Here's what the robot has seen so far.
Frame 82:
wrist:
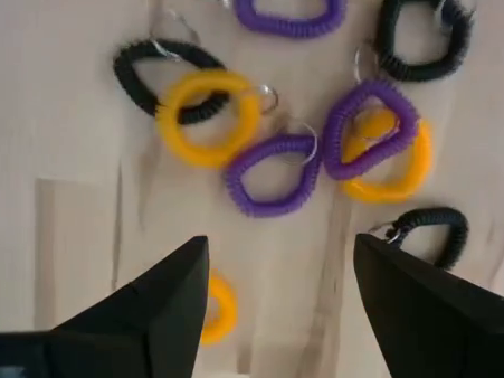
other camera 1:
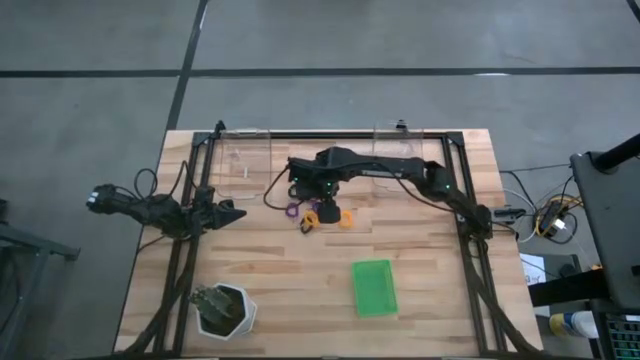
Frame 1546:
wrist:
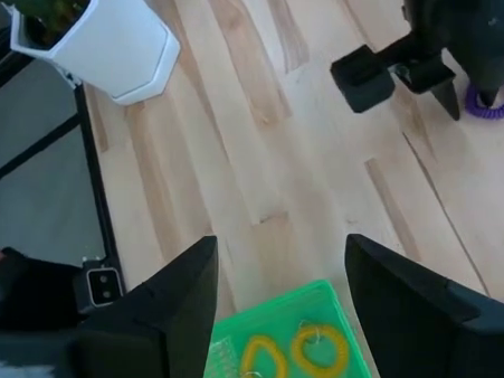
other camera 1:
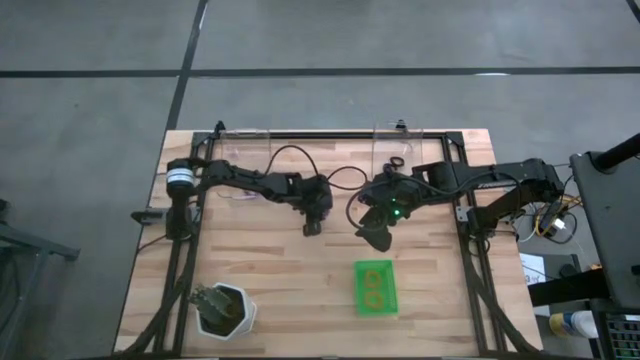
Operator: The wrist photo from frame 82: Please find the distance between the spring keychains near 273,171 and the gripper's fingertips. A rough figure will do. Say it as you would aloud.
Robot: ninety-two millimetres
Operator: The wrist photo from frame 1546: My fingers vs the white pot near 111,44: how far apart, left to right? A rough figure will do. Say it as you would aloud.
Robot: left: one hundred sixty-four millimetres
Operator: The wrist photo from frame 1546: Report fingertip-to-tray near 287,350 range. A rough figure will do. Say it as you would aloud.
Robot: two hundred seventy-eight millimetres
